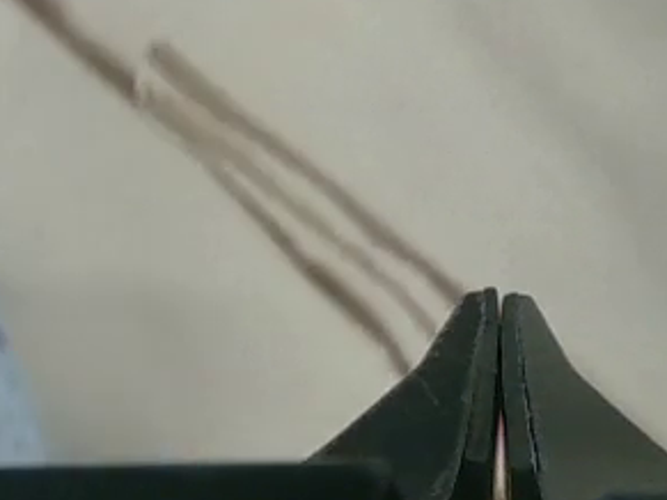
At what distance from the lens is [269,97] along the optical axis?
0.931 ft

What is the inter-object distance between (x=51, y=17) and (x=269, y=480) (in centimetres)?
32.4

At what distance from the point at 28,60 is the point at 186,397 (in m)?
0.145

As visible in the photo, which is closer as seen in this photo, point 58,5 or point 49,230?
point 58,5

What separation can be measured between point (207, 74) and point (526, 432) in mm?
230

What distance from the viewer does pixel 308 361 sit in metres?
0.332

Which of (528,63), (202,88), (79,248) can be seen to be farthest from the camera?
(79,248)

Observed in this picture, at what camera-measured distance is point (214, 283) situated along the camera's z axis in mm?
344

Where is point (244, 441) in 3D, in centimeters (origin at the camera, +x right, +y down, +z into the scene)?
(-3.4, 7.6, 37.9)

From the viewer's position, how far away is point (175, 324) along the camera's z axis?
1.220 ft

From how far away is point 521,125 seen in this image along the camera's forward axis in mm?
232

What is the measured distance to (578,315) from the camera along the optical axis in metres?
0.249

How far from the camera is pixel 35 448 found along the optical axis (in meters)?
0.499

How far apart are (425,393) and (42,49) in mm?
284

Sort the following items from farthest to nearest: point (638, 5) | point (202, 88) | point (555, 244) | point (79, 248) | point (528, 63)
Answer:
point (79, 248)
point (202, 88)
point (555, 244)
point (528, 63)
point (638, 5)

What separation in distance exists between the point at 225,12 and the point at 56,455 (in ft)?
0.955

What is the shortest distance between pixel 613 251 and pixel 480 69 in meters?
0.060

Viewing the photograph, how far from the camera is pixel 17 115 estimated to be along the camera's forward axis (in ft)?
1.220

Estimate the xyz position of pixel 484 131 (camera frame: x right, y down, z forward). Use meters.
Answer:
(0.041, -0.032, 0.240)

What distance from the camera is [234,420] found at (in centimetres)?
37.7

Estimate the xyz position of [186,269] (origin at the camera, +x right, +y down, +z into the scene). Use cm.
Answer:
(-5.2, 0.7, 35.0)

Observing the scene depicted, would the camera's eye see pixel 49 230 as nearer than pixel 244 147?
No

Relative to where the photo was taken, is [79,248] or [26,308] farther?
[26,308]
